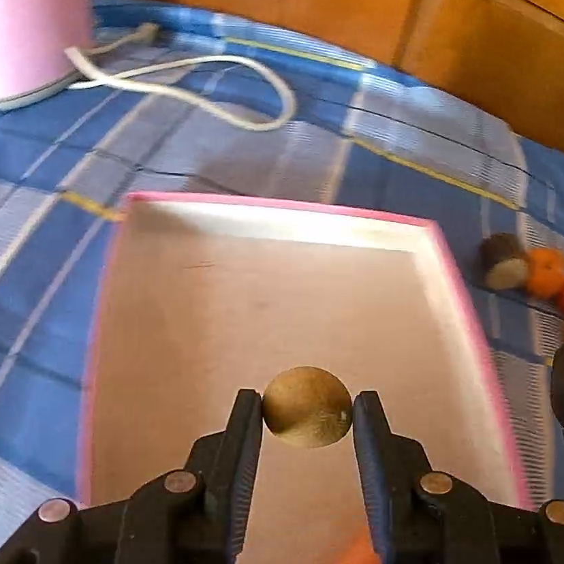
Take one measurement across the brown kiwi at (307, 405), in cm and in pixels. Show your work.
Physical span ≈ 2.4 cm
Endpoints: (307, 366), (307, 448)
Span in pixels = 448 − 366 = 82 px
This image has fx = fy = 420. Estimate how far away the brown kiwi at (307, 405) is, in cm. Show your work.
Distance = focal length × physical span ÷ span in pixels = 420 × 2.4 ÷ 82 = 12.3 cm
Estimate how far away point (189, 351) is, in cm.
19.5
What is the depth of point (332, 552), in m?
0.15
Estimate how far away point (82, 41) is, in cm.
29.6
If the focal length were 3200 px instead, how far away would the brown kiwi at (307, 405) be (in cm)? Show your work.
Distance = focal length × physical span ÷ span in pixels = 3200 × 2.4 ÷ 82 = 93.7 cm
